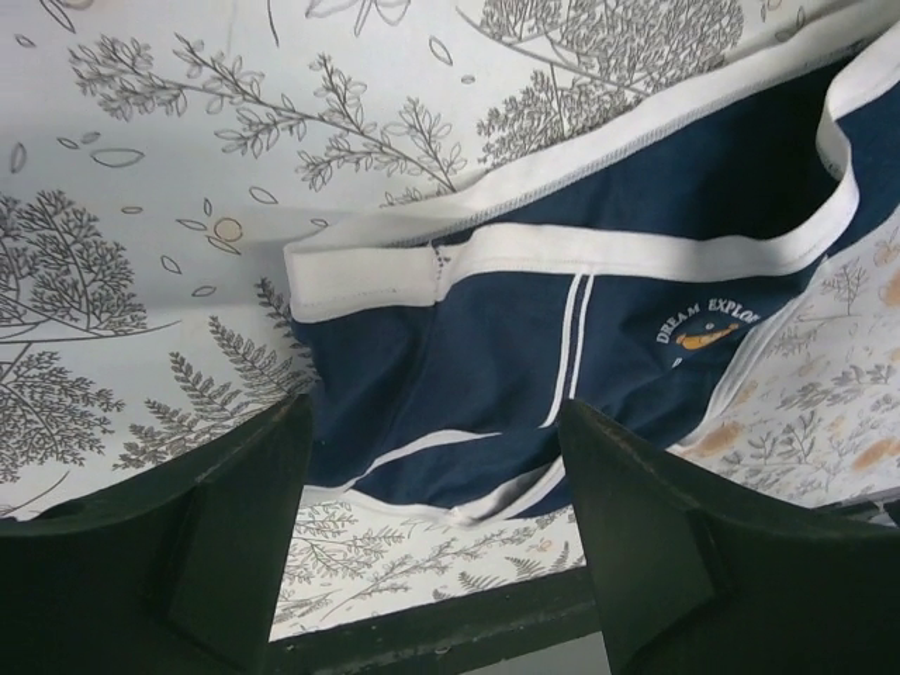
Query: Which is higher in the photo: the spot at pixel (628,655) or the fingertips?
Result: the fingertips
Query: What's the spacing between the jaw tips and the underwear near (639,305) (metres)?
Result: 0.12 metres
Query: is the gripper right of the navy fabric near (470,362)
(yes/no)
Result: no
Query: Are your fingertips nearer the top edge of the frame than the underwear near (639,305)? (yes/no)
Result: no
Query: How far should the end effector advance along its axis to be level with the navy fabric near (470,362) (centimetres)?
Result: 4 centimetres
